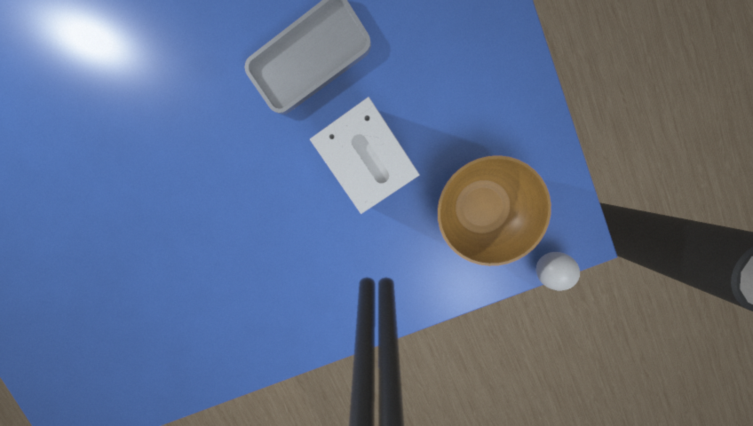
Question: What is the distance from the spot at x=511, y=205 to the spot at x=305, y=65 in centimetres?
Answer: 28.6 cm

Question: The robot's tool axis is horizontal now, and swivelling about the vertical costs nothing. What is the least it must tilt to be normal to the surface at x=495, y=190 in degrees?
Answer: 86°

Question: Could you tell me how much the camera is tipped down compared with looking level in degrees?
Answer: 81°

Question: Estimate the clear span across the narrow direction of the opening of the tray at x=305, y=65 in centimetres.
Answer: 6.1 cm

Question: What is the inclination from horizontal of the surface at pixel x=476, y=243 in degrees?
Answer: 50°

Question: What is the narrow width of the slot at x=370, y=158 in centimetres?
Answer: 1.5 cm

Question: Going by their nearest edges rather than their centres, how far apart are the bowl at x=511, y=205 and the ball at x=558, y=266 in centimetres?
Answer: 3.3 cm

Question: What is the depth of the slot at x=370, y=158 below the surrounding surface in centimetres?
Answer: 0.7 cm

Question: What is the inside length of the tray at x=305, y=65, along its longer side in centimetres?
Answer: 12.6 cm

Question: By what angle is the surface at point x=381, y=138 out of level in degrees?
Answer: 0°

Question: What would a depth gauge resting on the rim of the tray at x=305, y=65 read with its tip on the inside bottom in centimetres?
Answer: 0.8 cm

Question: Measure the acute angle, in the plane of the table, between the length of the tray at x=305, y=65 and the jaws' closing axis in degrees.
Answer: 34°

